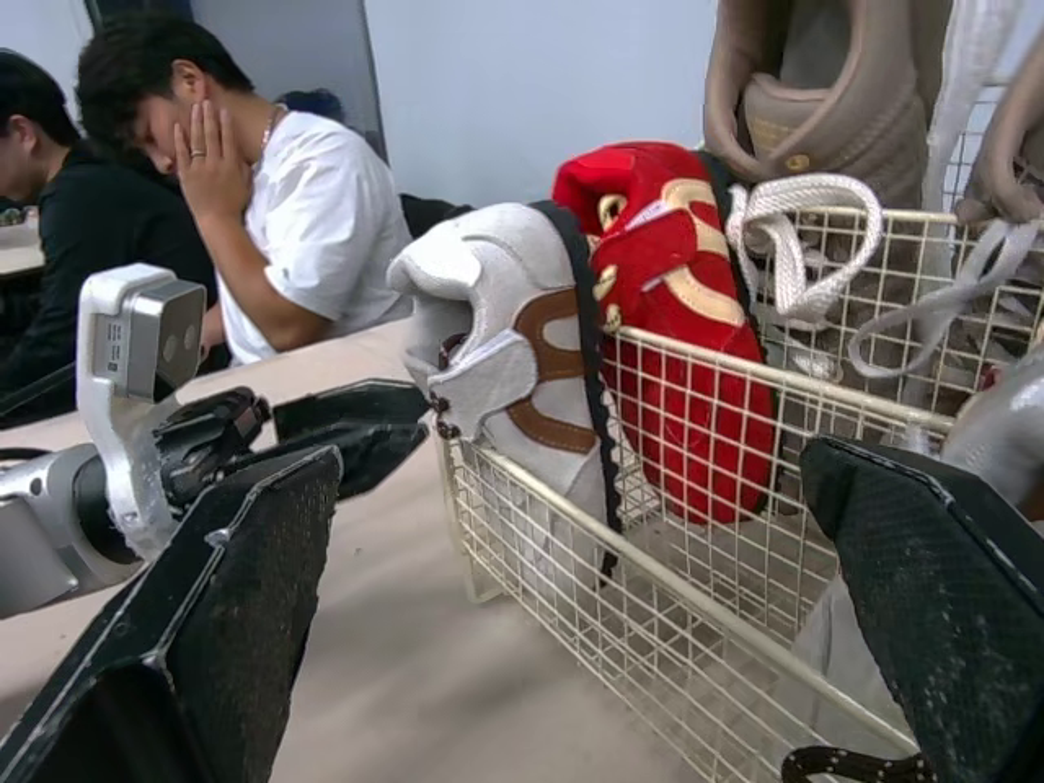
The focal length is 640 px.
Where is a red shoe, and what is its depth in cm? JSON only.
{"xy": [643, 196], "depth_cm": 23.9}
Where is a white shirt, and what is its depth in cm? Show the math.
Position in the image: (323, 212)
Edge pixels: (255, 244), (398, 198)
Span in pixels = √((398 - 255)² + (244 - 198)²) = 150 px
True span ≈ 21.0 cm
Depth = focal length × true span / span in pixels = 640 × 21.0 / 150 = 89.6 cm
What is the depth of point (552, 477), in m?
0.235
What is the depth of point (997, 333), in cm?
20.3
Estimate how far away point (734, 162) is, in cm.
24.8
